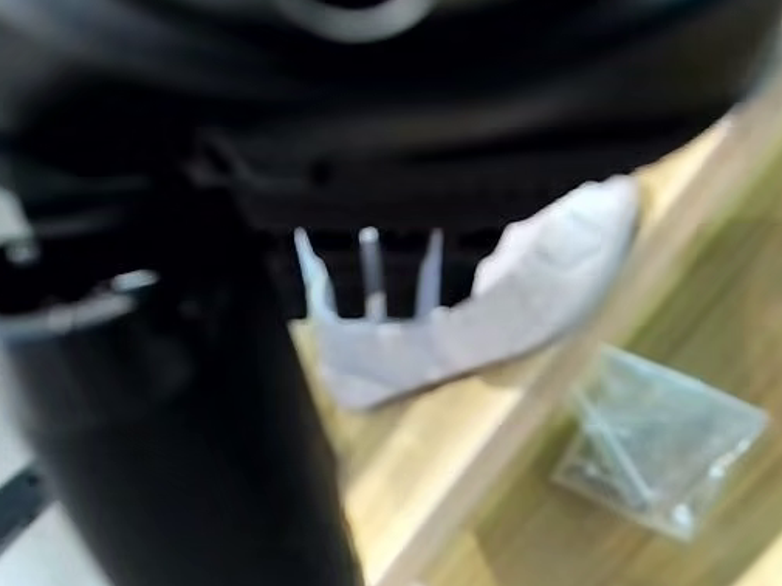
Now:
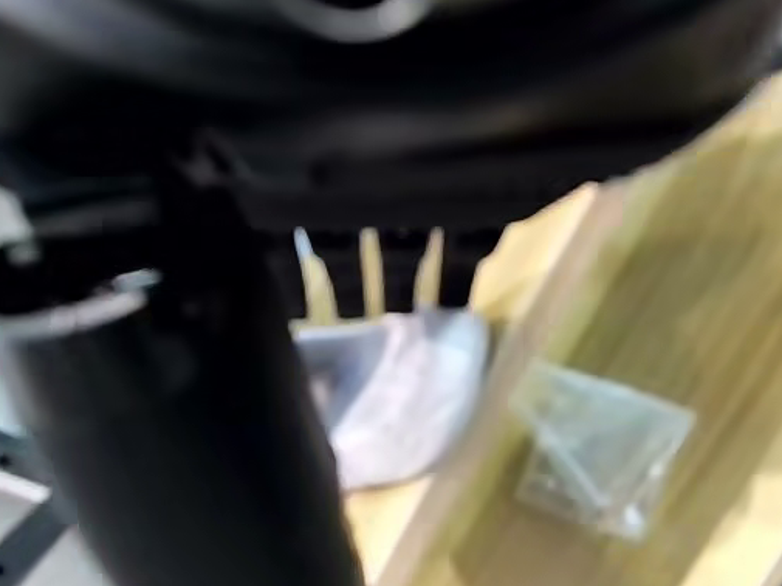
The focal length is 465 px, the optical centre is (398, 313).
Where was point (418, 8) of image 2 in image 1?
on the gripper
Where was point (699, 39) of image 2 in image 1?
on the gripper
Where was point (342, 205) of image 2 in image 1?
on the gripper
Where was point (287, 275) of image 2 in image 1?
on the gripper
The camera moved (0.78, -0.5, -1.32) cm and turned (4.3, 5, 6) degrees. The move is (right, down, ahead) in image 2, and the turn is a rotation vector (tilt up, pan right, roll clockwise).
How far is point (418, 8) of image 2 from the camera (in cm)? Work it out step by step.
Match in image 1: it moves with the camera, so can't triangulate
Estimated depth ≈ 4.4 cm
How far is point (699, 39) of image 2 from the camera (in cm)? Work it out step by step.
Match in image 1: it moves with the camera, so can't triangulate
Estimated depth ≈ 4.6 cm
